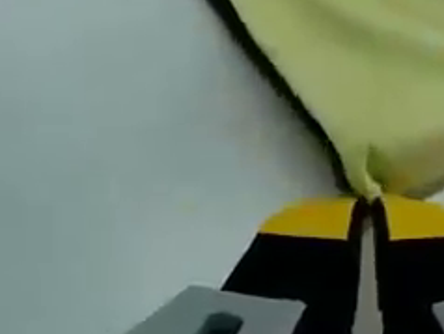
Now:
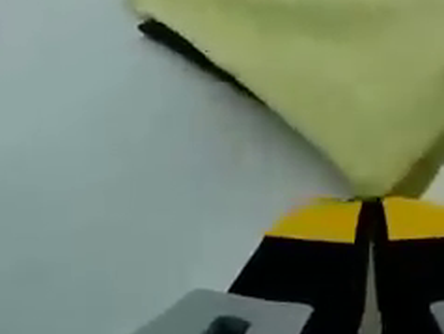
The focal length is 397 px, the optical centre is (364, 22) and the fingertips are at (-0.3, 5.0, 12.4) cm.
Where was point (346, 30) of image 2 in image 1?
[379, 57]
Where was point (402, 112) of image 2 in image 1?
[408, 149]
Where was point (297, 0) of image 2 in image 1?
[342, 11]
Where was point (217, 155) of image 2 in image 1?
[222, 126]
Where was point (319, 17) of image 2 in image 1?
[359, 39]
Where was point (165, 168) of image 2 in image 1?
[165, 116]
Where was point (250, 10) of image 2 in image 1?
[295, 0]
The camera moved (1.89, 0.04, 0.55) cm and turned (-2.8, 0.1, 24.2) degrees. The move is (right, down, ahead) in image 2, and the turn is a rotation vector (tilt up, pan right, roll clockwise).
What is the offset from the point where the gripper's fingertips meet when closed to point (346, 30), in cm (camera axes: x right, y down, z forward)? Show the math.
Match in image 1: (379, 57)
Lens distortion: small
Without the rotation = (379, 57) rotated by (2.8, -0.1, -24.2) degrees = (387, 29)
Disparity in x = 387 - 346 = 41 px
Pixels from centre = 387 - 364 = 23 px
Depth = (focal length * move right - pixels from centre * move ahead) / disparity = (397 * 1.89 - 23 * 0.55) / 41 = (750.33 - 12.65) / 41 = 737.68 / 41 = 18.0 cm
Right of the camera = (x - centre x) * depth / focal length = (346 - 364) * 18.0 / 397 = -0.8 cm
Down from the camera = (y - centre y) * depth / focal length = (30 - 22) * 18.0 / 397 = 0.4 cm
From the fingertips = (right, down, depth) - fingertips = (-0.8, 0.4, 18.0) - (-0.3, 5.0, 12.4) = (-0.5, -4.6, 5.6) cm
Would closing now pinch that exact spot? no
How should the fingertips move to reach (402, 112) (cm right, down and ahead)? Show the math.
Match in image 1: (408, 149)
Lens distortion: small
Without the rotation = (408, 149) rotated by (2.8, -0.1, -24.2) degrees = (450, 100)
Disparity in x = 450 - 402 = 48 px
Pixels from centre = 450 - 364 = 86 px
Depth = (focal length * move right - pixels from centre * move ahead) / disparity = (397 * 1.89 - 86 * 0.55) / 48 = (750.33 - 47.3) / 48 = 703.03 / 48 = 14.6 cm
Right of the camera = (x - centre x) * depth / focal length = (402 - 364) * 14.6 / 397 = 1.4 cm
Down from the camera = (y - centre y) * depth / focal length = (112 - 22) * 14.6 / 397 = 3.3 cm
From the fingertips = (right, down, depth) - fingertips = (1.4, 3.3, 14.6) - (-0.3, 5.0, 12.4) = (1.7, -1.7, 2.2) cm
Would closing now pinch that exact spot? no
